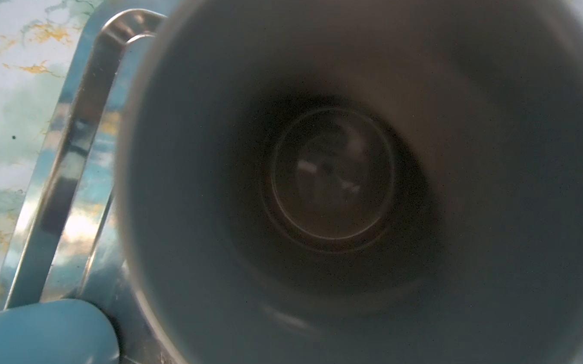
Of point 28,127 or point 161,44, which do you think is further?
point 28,127

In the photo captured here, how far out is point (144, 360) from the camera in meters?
0.177

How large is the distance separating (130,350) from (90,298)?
0.037 m

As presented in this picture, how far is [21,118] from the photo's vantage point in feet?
0.593

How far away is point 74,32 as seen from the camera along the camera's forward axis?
0.572ft

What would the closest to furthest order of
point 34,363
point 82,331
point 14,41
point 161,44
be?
point 161,44 < point 34,363 < point 82,331 < point 14,41

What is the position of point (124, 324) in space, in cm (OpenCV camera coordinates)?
(-9.8, 7.8, 17.8)

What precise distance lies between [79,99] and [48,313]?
0.355 feet

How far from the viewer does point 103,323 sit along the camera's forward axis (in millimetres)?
171

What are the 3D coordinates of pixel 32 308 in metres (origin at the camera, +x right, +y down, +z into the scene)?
(-0.132, 0.060, 0.154)

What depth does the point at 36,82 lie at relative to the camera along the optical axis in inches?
7.03

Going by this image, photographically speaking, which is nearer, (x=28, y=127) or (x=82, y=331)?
(x=82, y=331)

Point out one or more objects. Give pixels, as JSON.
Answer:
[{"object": "grey cup", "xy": [373, 176]}]

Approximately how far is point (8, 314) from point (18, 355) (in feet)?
0.090

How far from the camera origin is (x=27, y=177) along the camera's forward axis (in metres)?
0.182

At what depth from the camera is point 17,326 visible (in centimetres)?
14.0

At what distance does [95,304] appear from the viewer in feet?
0.589

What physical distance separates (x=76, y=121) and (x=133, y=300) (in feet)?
0.341
